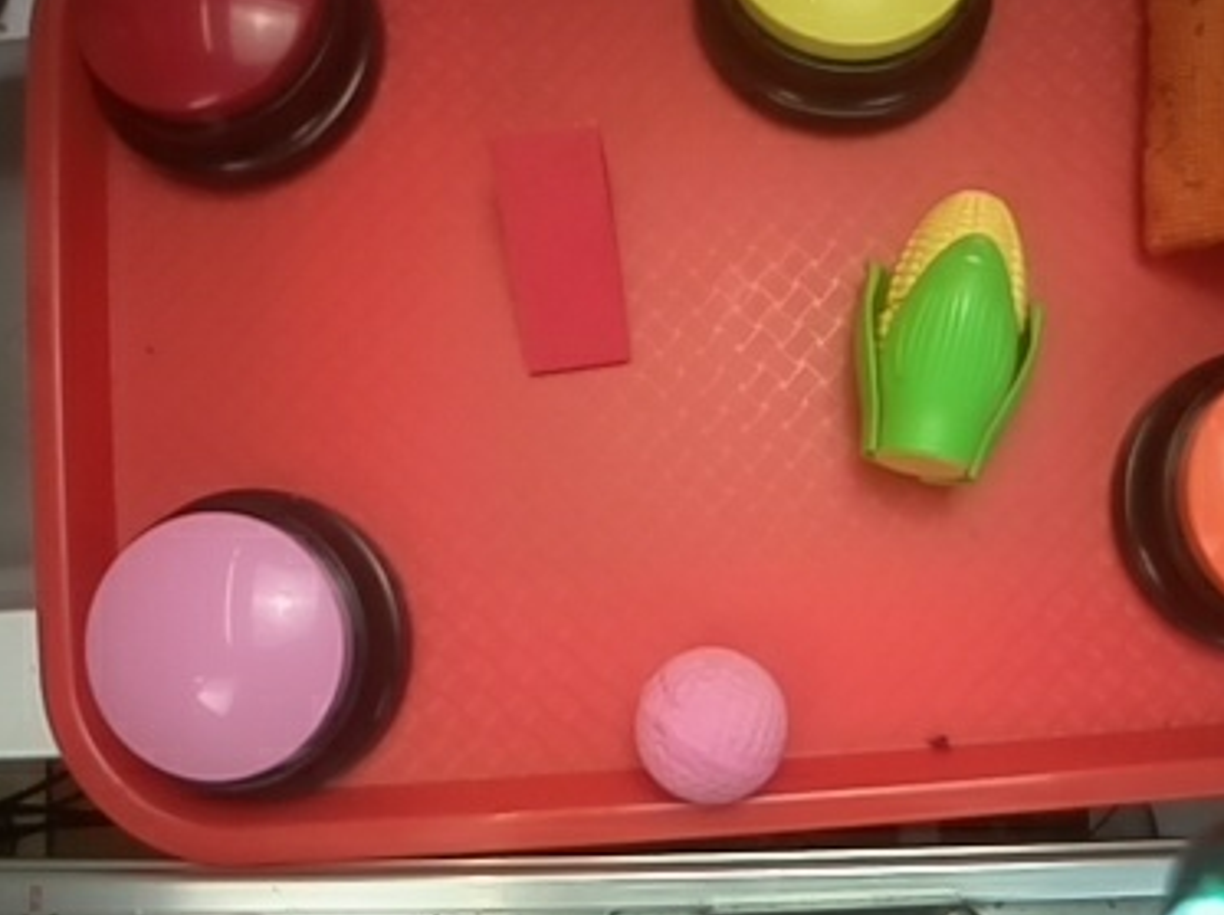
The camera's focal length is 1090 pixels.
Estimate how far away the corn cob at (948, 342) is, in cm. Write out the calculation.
Actual span ~ 7.6 cm
Endpoints: (948, 198), (948, 483)
Span in pixels = 483 - 198 = 285 px
Distance from the camera = focal length * actual span / span in pixels = 1090 * 7.6 / 285 = 29.1 cm
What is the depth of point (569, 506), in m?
0.306
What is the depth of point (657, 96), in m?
0.312
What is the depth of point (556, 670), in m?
0.303
